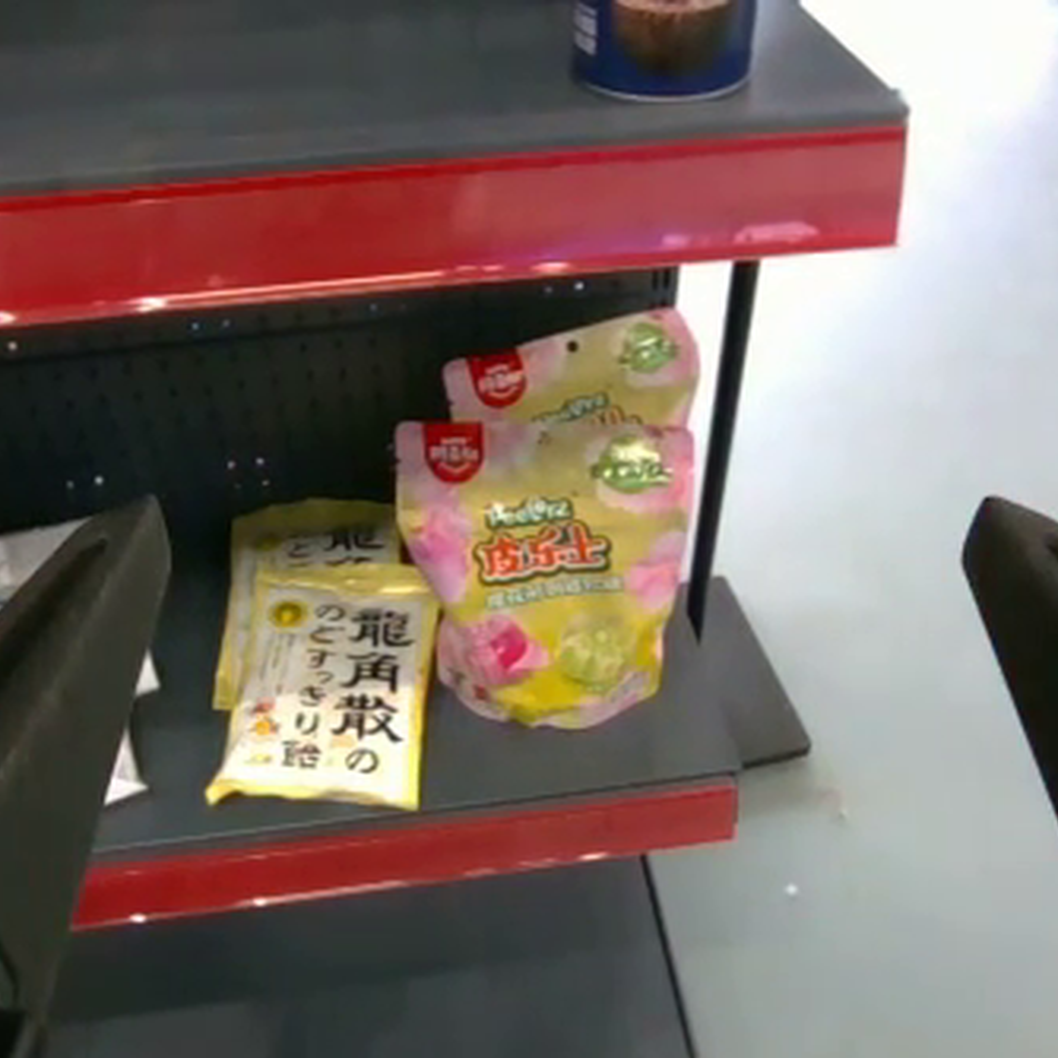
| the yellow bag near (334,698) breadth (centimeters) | 12.1 |
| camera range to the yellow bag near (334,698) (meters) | 0.689 |
